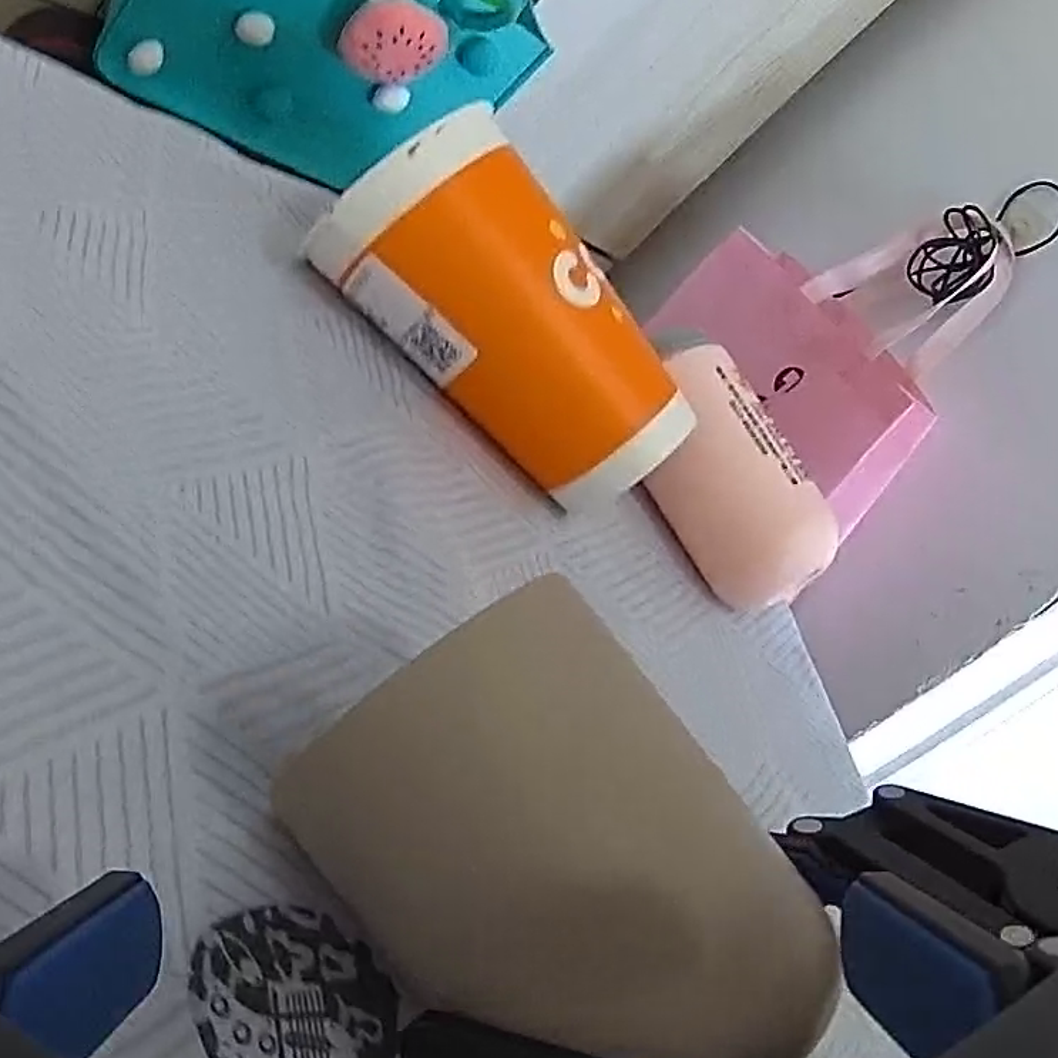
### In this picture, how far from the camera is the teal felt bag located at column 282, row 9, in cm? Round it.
The teal felt bag located at column 282, row 9 sits about 62 cm away.

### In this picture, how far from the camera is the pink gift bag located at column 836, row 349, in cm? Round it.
The pink gift bag located at column 836, row 349 sits about 90 cm away.

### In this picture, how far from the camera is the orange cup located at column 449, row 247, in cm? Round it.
The orange cup located at column 449, row 247 sits about 32 cm away.

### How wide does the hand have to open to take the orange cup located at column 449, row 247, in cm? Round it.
The orange cup located at column 449, row 247: about 7 cm.

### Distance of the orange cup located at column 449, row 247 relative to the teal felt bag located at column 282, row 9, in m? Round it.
That's roughly 0.44 m.

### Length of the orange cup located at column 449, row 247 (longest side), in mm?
134 mm, roughly.

